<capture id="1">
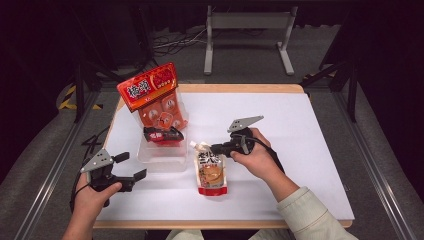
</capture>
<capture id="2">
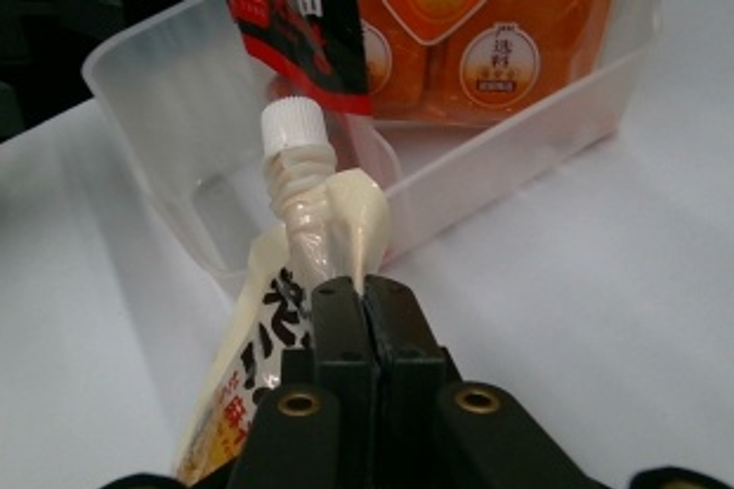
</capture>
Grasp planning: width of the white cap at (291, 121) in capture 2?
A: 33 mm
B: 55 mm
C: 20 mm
C
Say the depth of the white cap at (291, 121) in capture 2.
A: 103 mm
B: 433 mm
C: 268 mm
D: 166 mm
D
